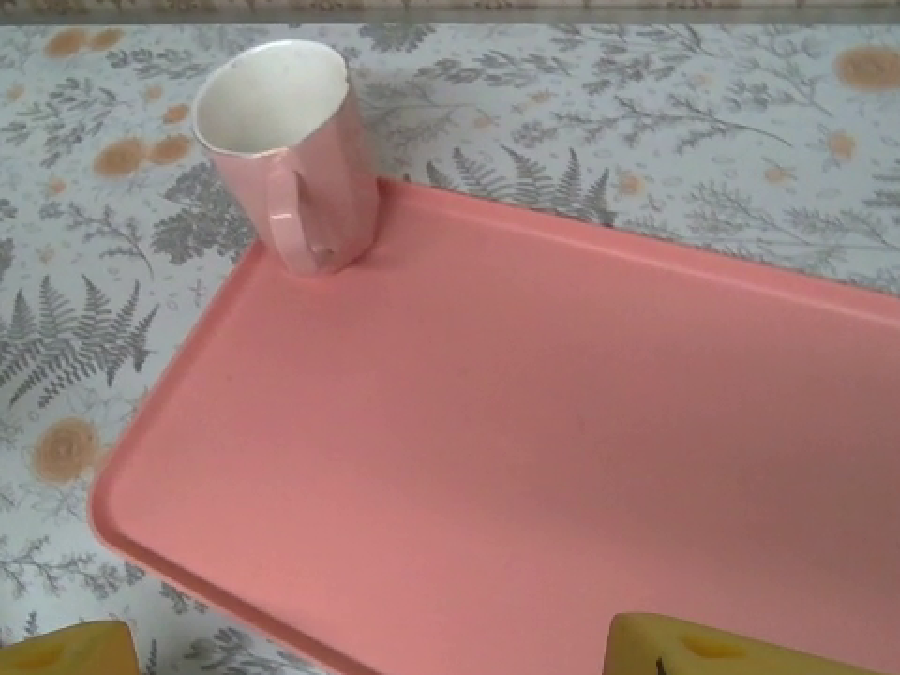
In the picture, does the tray seen at (488,439) sit to the left or to the right of the jaws of the gripper? -> right
i want the tray seen at (488,439) where the pale pink ceramic mug seen at (278,128) is. how far left/right, up/down and forward/back in camera terms? -> 0.109 metres left, then 0.168 metres up, then 0.036 metres forward
